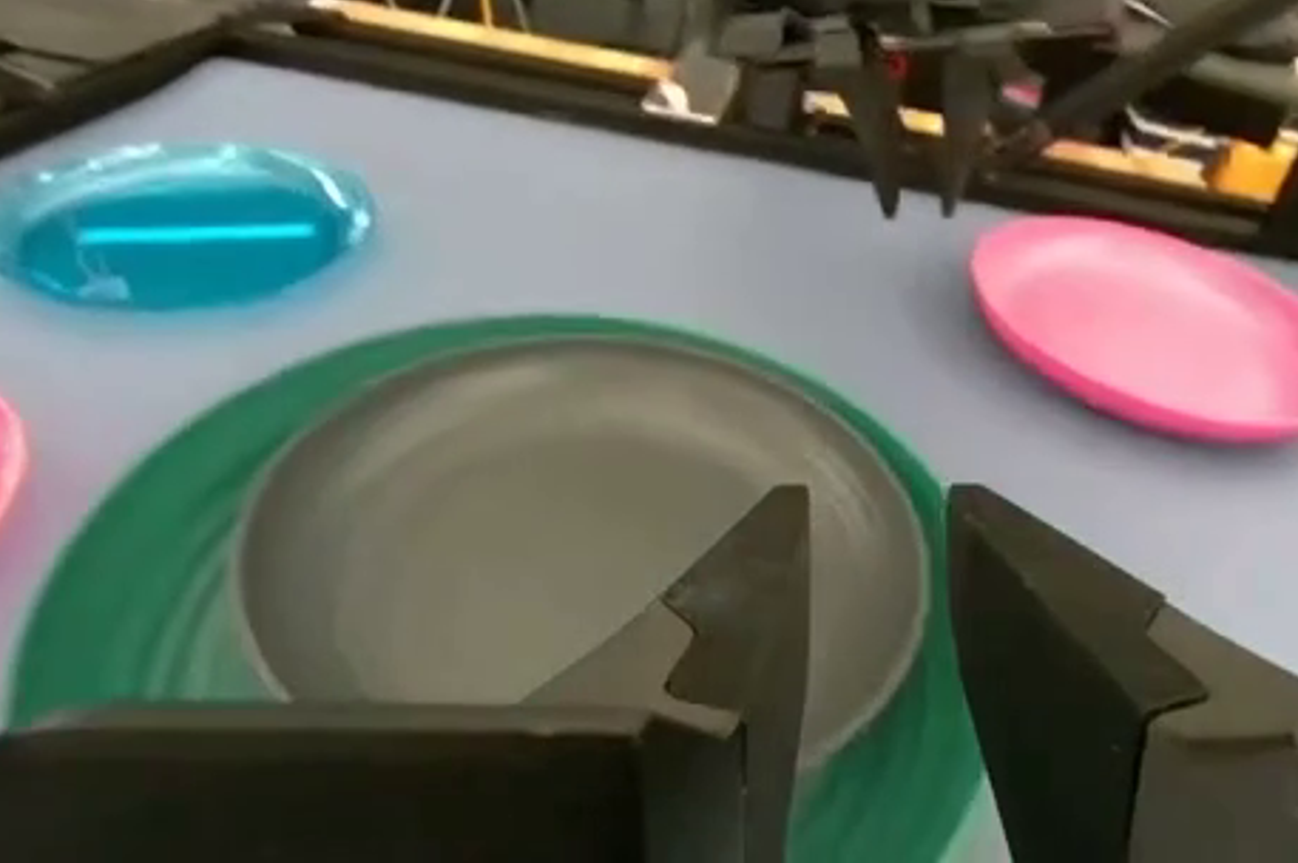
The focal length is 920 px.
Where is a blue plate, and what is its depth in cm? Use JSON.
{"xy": [160, 225], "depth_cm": 42.1}
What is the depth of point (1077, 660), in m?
0.07
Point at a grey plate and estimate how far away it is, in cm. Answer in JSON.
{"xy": [492, 506], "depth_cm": 28.7}
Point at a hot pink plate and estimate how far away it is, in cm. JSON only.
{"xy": [1137, 313], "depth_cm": 51.2}
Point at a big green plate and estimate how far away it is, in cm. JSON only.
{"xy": [134, 631], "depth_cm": 22.1}
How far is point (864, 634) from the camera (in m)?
0.26
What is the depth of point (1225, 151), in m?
0.82
